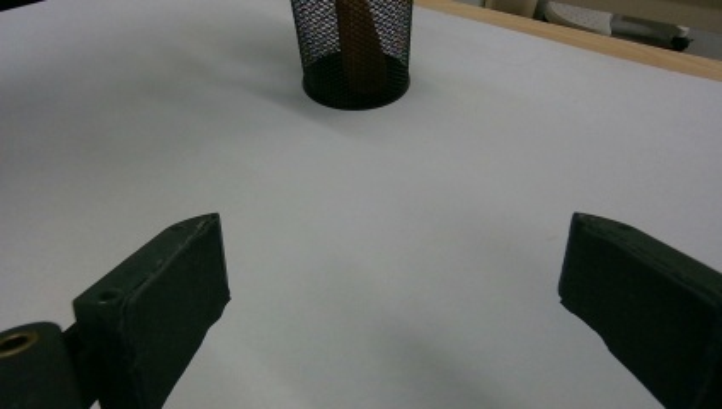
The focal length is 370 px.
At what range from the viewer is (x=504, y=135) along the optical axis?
0.792ft

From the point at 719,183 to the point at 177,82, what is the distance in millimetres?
371

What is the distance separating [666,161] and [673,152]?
1.2 centimetres

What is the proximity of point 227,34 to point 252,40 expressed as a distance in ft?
0.101

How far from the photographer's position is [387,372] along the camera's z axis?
0.142 meters

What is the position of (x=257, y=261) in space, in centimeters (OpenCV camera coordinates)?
(-4.9, 2.8, 17.8)

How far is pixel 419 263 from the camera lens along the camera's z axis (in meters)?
0.176

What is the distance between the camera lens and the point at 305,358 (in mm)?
146

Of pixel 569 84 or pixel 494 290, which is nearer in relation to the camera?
pixel 494 290

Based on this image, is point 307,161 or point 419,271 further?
point 307,161

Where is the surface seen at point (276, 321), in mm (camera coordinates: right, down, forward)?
(-35, 50, 157)

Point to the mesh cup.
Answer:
[353, 51]

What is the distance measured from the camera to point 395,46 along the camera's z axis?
24.6 centimetres

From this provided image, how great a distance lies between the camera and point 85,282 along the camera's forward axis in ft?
0.565

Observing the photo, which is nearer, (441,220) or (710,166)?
(441,220)

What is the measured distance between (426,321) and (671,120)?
0.230 metres

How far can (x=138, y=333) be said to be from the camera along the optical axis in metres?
0.060

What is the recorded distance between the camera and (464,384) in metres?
0.138
